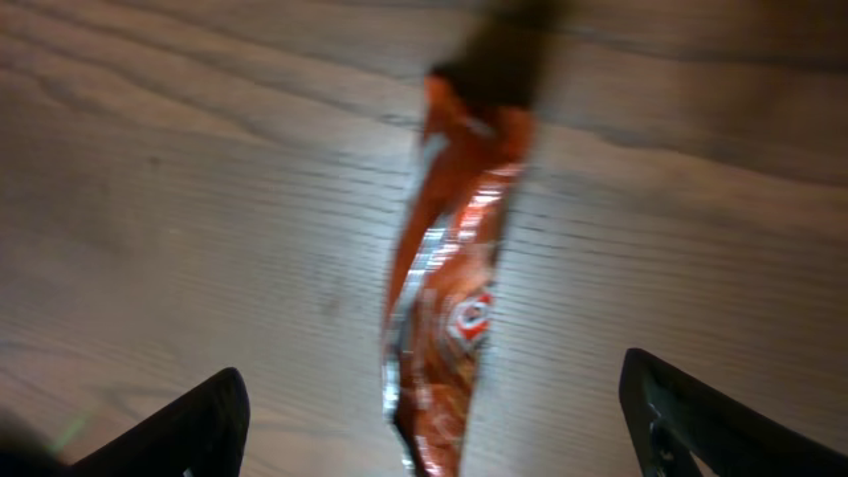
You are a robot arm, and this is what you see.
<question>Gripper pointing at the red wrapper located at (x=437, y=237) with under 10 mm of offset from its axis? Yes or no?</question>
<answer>No.</answer>
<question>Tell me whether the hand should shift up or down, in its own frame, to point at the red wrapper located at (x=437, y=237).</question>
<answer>Up.</answer>
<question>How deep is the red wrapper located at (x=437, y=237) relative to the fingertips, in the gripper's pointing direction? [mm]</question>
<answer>Approx. 39 mm.</answer>
